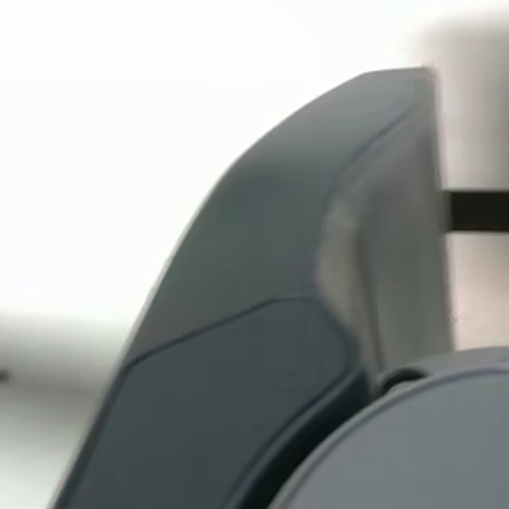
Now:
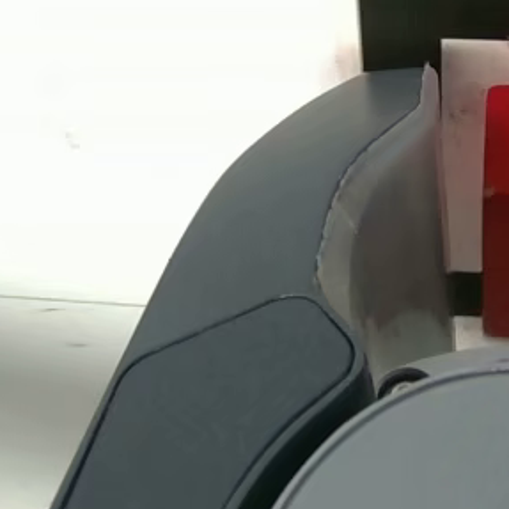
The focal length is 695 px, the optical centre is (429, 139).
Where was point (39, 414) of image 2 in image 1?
hidden
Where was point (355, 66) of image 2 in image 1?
hidden
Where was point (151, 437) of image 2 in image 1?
on the gripper
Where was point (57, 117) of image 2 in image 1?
[138, 279]
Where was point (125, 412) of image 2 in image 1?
on the gripper
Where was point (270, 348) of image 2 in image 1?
on the gripper
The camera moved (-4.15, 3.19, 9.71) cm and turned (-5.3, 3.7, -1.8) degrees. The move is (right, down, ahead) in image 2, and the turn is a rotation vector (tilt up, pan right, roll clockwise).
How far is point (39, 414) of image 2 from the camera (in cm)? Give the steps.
Same point in image 1: hidden, so can't triangulate
Depth ≈ 24.6 cm
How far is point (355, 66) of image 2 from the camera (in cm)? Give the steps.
Same point in image 1: hidden, so can't triangulate
Depth ≈ 15.8 cm
